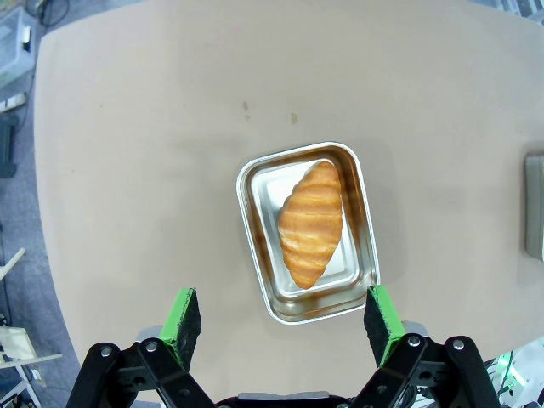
Prompt: How long is it, the ridged glossy croissant?
Response: around 13.3 cm

Prompt: Judging by the image, how wide do you think the ridged glossy croissant is?
Response: around 6.8 cm

